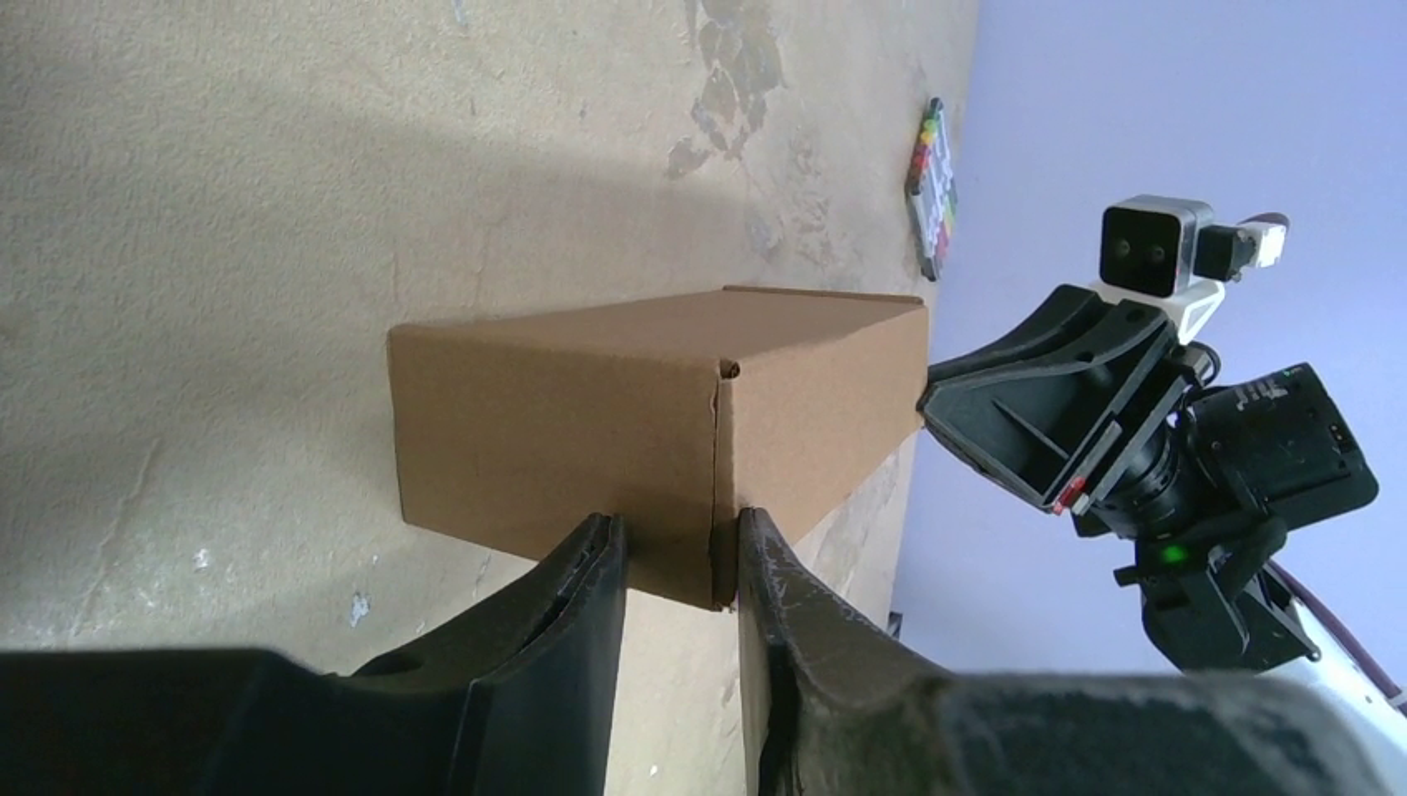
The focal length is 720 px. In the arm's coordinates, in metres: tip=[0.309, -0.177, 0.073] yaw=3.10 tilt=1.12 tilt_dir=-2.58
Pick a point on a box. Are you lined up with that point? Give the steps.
Box: at (676, 410)
Spot straight below the gripper: (421, 454)
Gap right in the image ≈ -0.004 m
Gap up in the image ≈ 0.026 m
Image right, in the arm's axes = (cos(yaw), sin(yaw)) = (cos(3.10), sin(3.10)) = (-0.999, 0.042)
Image up, in the arm's axes = (-sin(yaw), cos(yaw)) = (-0.042, -0.999)
Move = gap right × image right + gap up × image up = -0.004 × (-0.999, 0.042) + 0.026 × (-0.042, -0.999) = (0.003, -0.026) m
Goal = tip + move = (0.309, -0.177) + (0.003, -0.026) = (0.312, -0.203) m
Length of the move = √(0.003² + (-0.026)²) = 0.026 m
Lined up (within 0.02 m)? 0.026 ≥ 0.02, so no
